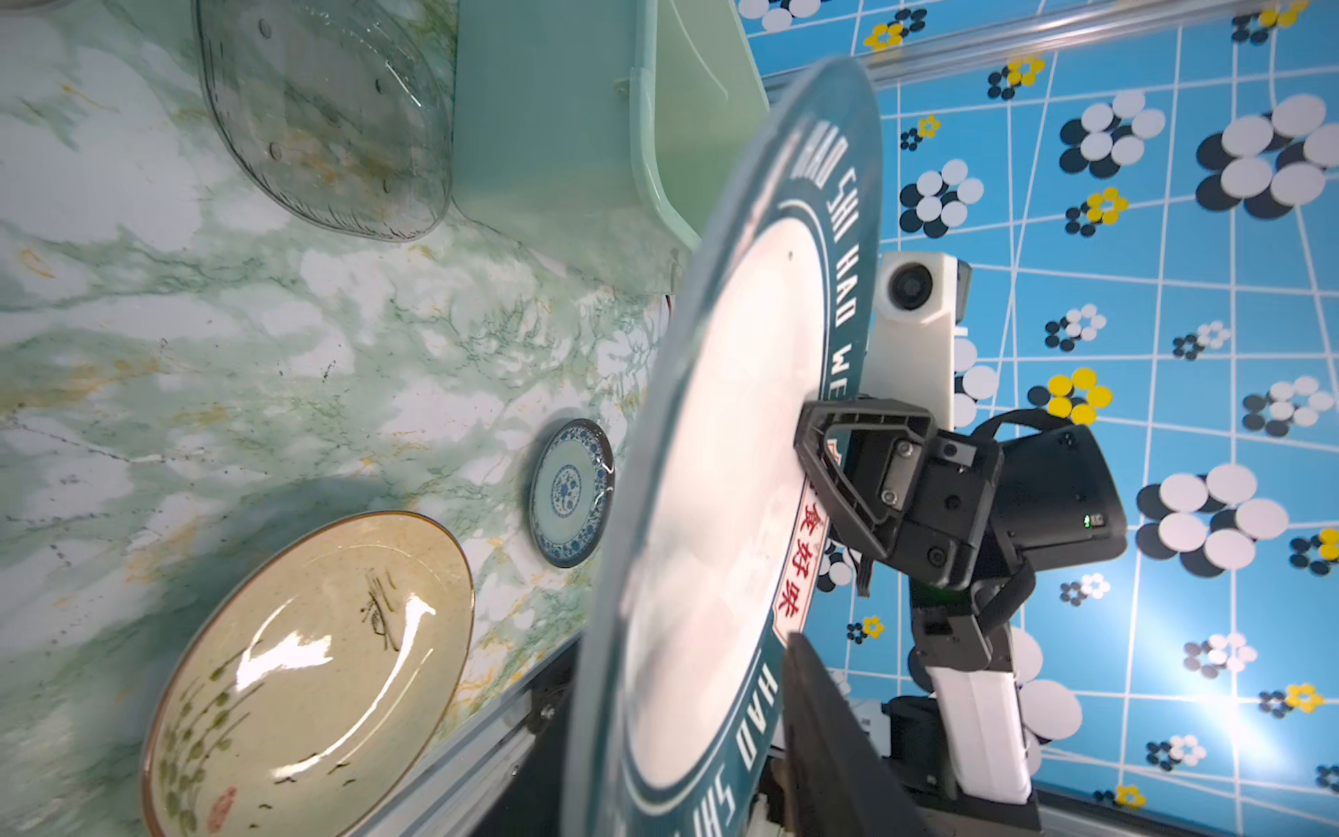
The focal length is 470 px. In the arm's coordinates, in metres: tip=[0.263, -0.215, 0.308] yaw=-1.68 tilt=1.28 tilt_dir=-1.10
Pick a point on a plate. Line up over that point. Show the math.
Plate: pixel (309, 692)
Spot straight below the gripper: (15, 549)
Gap right in the picture ≈ 0.113 m
Gap up in the picture ≈ -0.104 m
Picture right, in the arm's axes = (cos(yaw), sin(yaw)) = (cos(-1.68), sin(-1.68)) = (-0.109, -0.994)
Picture up, in the arm's axes = (-sin(yaw), cos(yaw)) = (0.994, -0.109)
Move = gap right × picture right + gap up × picture up = 0.113 × (-0.109, -0.994) + (-0.104) × (0.994, -0.109) = (-0.116, -0.101) m
Goal = tip + move = (0.263, -0.215) + (-0.116, -0.101) = (0.147, -0.316) m
Distance to move = √((-0.116)² + (-0.101)²) = 0.154 m
Lined up already (within 0.02 m)? 0.154 ≥ 0.02, so no
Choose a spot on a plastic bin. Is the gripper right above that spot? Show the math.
Plastic bin: pixel (611, 100)
Spot straight below the gripper: (15, 549)
Gap right in the picture ≈ 0.168 m
Gap up in the picture ≈ 0.252 m
Picture right, in the arm's axes = (cos(yaw), sin(yaw)) = (cos(-1.68), sin(-1.68)) = (-0.109, -0.994)
Picture up, in the arm's axes = (-sin(yaw), cos(yaw)) = (0.994, -0.109)
Move = gap right × picture right + gap up × picture up = 0.168 × (-0.109, -0.994) + 0.252 × (0.994, -0.109) = (0.232, -0.194) m
Goal = tip + move = (0.263, -0.215) + (0.232, -0.194) = (0.495, -0.409) m
Distance to move = √(0.232² + (-0.194)²) = 0.302 m
Lined up (within 0.02 m)? 0.302 ≥ 0.02, so no
